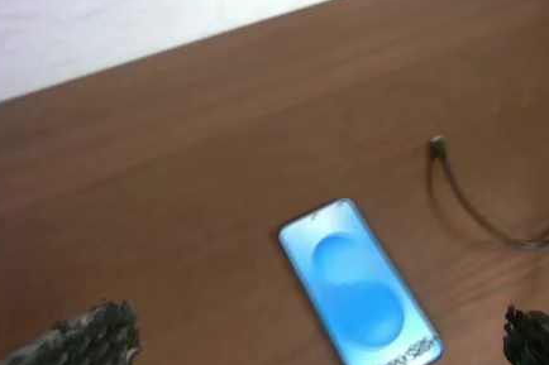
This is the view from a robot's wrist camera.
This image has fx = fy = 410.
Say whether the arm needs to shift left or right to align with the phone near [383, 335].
Right for the phone near [383, 335].
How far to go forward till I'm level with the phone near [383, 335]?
170mm ahead.
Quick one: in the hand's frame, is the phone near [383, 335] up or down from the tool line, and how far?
It's 180mm down in the gripper's frame.
